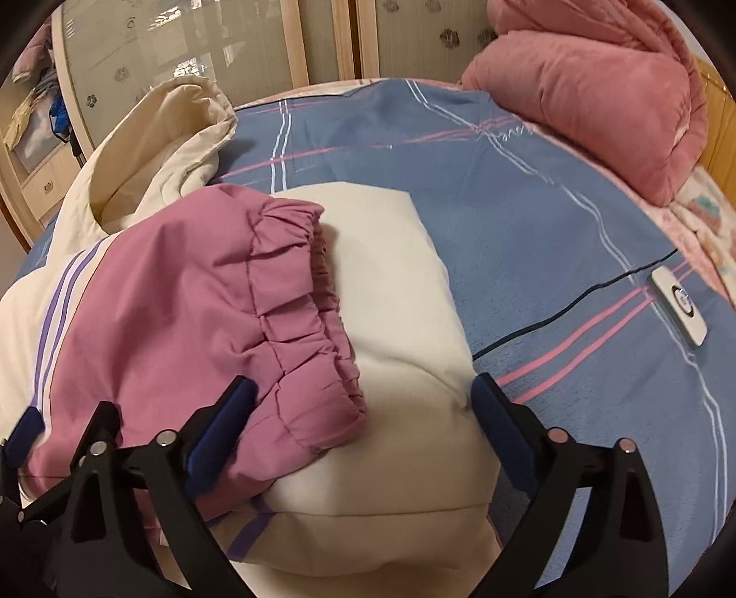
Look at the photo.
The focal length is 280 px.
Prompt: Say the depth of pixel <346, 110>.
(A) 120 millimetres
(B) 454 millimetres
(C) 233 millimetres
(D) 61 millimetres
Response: (B) 454 millimetres

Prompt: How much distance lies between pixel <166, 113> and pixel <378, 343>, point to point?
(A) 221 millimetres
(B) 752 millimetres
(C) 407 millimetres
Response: (C) 407 millimetres

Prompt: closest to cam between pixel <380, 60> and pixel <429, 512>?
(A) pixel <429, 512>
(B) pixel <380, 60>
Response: (A) pixel <429, 512>

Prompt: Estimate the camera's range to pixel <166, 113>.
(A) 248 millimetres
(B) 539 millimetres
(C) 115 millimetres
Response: (A) 248 millimetres

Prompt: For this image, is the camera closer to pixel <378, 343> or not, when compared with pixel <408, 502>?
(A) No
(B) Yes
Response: (A) No

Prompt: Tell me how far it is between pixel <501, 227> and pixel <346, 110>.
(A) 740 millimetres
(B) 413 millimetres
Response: (B) 413 millimetres

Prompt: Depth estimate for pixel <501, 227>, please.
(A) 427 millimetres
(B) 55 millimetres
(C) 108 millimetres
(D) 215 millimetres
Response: (D) 215 millimetres

